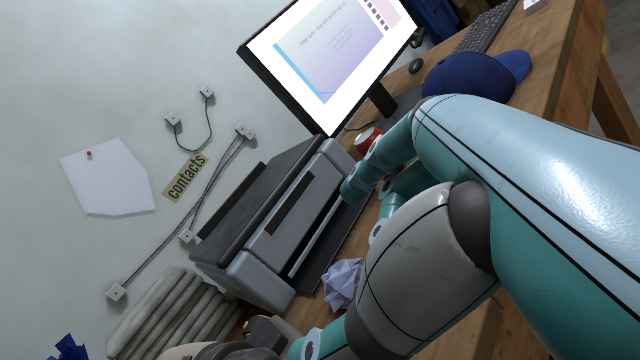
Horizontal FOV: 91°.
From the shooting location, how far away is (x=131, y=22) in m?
0.945

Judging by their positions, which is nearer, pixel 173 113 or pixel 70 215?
pixel 70 215

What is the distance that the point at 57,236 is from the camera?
0.775 meters

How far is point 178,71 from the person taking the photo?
99.7 cm

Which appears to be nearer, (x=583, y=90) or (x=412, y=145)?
(x=412, y=145)

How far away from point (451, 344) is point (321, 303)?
270mm

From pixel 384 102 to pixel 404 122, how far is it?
34.53 inches

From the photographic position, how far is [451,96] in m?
0.122

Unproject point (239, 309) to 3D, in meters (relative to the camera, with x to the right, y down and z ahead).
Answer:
(-0.194, 0.312, 0.759)

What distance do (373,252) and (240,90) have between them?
3.600ft

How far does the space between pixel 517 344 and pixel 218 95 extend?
1.010 m

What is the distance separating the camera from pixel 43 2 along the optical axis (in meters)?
0.835

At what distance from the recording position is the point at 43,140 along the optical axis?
0.790 meters

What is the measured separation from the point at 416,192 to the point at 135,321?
69.1cm

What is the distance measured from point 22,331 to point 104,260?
8.09 inches

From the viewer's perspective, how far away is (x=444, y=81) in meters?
0.635

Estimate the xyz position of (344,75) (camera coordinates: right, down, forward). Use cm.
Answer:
(6.7, -28.8, 86.8)

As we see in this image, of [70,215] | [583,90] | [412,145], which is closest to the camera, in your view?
[412,145]

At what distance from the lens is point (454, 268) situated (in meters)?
0.081

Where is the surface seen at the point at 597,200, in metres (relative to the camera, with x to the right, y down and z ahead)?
(0.051, 0.004, 0.058)

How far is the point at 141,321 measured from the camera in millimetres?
643

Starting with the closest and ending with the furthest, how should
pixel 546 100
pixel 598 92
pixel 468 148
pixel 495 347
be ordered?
pixel 468 148 → pixel 495 347 → pixel 546 100 → pixel 598 92

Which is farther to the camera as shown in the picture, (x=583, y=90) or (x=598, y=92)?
(x=598, y=92)
